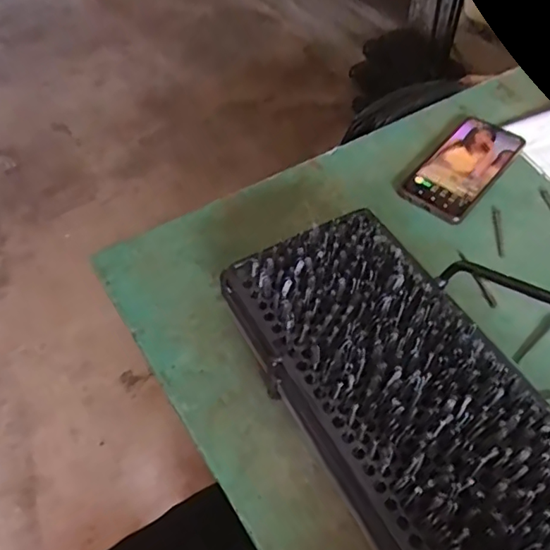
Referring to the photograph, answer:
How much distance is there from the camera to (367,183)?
23.12 inches

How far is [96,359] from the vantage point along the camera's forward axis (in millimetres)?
1143

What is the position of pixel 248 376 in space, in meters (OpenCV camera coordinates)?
(-0.022, 0.084, 0.442)

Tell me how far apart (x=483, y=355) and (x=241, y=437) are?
18.8 cm

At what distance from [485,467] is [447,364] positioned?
7.0 centimetres

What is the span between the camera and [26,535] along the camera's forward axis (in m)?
0.921

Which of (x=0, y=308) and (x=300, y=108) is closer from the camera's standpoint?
(x=0, y=308)

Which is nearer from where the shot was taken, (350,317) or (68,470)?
(350,317)

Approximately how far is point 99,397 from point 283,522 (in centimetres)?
81.6

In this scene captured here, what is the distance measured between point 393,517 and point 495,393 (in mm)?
104

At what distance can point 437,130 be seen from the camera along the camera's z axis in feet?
2.108

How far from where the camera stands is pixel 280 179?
1.894 ft

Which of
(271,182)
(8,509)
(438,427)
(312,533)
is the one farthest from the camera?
(8,509)

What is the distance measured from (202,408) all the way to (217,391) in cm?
1.9

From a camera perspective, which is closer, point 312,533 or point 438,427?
point 438,427

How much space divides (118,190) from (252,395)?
1.117 m

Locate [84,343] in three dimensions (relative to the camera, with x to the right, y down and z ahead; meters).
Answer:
(-0.417, 0.149, 1.169)

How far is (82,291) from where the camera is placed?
118.7 cm

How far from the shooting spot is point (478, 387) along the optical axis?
352 mm

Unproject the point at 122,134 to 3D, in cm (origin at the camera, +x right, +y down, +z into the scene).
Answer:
(-45.9, -42.3, 160.2)

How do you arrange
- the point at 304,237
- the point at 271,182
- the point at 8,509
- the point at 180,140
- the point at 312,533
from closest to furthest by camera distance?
the point at 312,533, the point at 304,237, the point at 271,182, the point at 8,509, the point at 180,140

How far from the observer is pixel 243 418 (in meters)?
0.419

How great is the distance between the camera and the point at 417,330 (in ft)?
1.229
